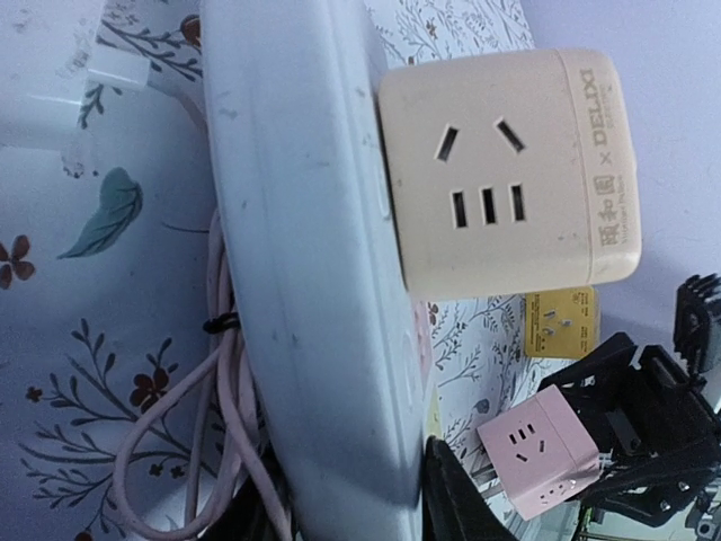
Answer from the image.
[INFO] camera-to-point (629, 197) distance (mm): 59
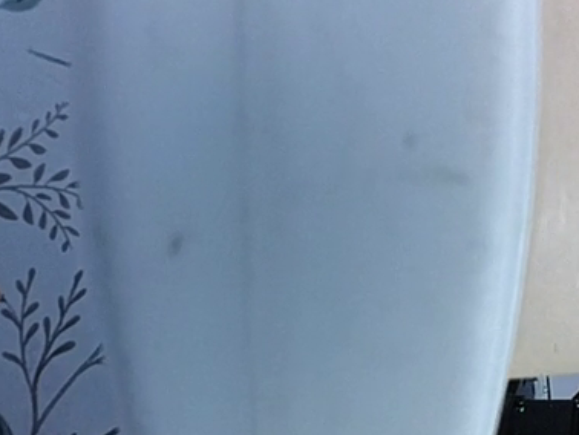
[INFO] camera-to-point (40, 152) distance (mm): 124
